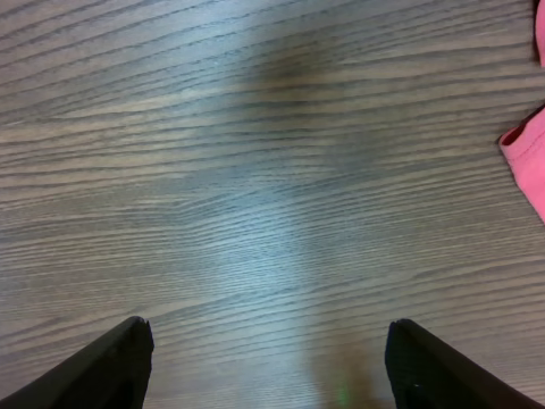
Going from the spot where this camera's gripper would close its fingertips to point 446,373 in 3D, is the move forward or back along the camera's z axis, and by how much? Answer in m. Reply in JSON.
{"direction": "back", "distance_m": 0.029}

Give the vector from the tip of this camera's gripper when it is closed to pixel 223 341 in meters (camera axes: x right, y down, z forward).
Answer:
(-0.042, 0.087, 0.230)

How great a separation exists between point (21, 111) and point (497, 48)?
0.290 meters

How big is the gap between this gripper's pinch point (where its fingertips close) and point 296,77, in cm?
16.5

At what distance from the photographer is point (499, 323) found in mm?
311

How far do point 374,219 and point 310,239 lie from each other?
48mm

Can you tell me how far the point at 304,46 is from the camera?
0.688 ft

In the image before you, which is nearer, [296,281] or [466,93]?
[466,93]

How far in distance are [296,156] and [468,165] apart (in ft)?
0.373

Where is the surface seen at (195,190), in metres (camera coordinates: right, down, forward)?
(-0.053, -0.010, 0.254)

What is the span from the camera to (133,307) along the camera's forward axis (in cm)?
30.7

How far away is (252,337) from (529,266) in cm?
22.9

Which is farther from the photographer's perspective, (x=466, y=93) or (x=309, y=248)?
(x=309, y=248)

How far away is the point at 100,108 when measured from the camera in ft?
0.745

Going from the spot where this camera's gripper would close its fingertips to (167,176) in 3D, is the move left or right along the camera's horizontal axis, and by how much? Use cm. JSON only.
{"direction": "left", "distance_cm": 7.0}

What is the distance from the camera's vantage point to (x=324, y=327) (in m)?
0.316

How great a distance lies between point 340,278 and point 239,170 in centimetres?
11.9

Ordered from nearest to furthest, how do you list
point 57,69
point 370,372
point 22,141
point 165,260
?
point 57,69, point 22,141, point 165,260, point 370,372

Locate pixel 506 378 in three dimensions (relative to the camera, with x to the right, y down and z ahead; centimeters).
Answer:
(22.0, 16.3, 34.5)

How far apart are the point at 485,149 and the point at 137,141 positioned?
225mm

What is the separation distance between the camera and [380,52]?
0.211 meters

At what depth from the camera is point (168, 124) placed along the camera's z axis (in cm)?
23.2

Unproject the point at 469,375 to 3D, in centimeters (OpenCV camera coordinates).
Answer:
(3.4, 2.9, 6.3)

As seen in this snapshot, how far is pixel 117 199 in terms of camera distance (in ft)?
0.846

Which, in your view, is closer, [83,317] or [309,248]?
[309,248]

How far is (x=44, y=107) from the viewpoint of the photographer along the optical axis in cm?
22.7

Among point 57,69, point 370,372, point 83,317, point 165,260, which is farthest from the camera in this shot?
point 370,372
